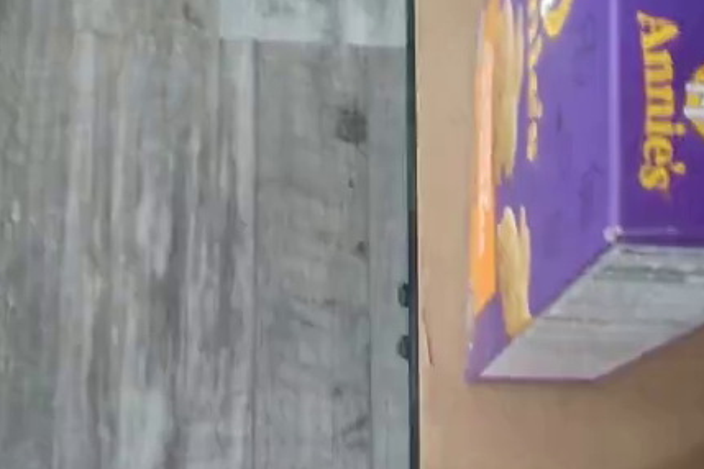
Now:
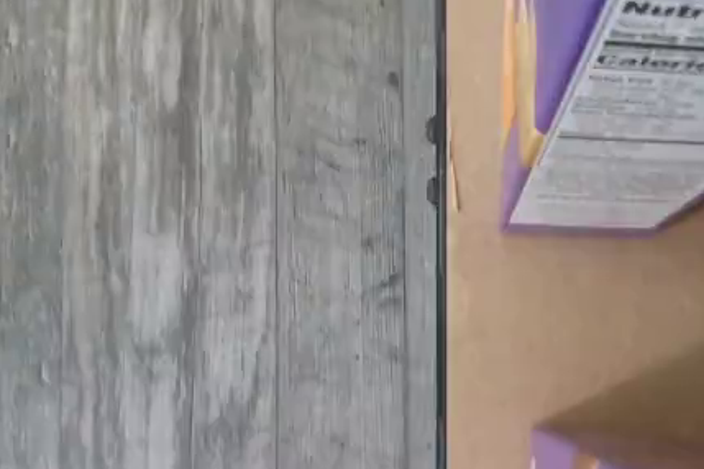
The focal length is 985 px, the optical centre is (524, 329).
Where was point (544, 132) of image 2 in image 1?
[534, 314]
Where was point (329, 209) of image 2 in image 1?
[302, 361]
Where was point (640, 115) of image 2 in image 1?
[612, 306]
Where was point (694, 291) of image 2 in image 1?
[631, 429]
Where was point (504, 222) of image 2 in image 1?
[474, 374]
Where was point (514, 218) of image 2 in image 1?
[486, 372]
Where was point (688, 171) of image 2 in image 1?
[637, 339]
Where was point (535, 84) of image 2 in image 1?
[529, 280]
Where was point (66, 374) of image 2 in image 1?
out of view
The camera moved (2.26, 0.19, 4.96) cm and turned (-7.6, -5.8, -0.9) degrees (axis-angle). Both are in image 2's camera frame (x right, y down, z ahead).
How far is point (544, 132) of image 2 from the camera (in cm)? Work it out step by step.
Same point in image 1: (534, 314)
Lens distortion: small
With the camera's turn undone = (534, 314) rotated by (7.6, 5.8, 0.9) degrees = (636, 183)
Disparity in x = 636 - 544 = 92 px
Pixels from centre = 636 - 524 = 112 px
Depth = (focal length × move right - pixels from centre × move ahead) / disparity = (985 × 2.26 - 112 × 4.96) / 92 = (2226.1 - 555.52) / 92 = 1670.58 / 92 = 18.2 cm
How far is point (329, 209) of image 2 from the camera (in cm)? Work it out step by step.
Same point in image 1: (302, 361)
Lens distortion: small
With the camera's turn undone = (302, 361) rotated by (7.6, 5.8, 0.9) degrees = (405, 228)
Disparity in x = 405 - 329 = 76 px
Pixels from centre = 405 - 524 = -119 px
Depth = (focal length × move right - pixels from centre × move ahead) / disparity = (985 × 2.26 - (-119) × 4.96) / 76 = (2226.1 - (-590.24)) / 76 = 2816.34 / 76 = 37.1 cm
